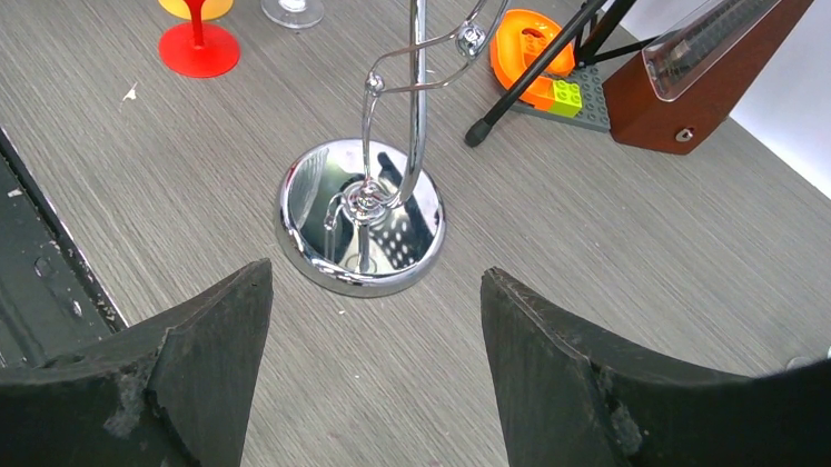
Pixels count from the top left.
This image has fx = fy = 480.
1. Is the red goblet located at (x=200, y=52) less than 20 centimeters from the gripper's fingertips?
no
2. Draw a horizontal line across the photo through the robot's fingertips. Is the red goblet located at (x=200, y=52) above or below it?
above
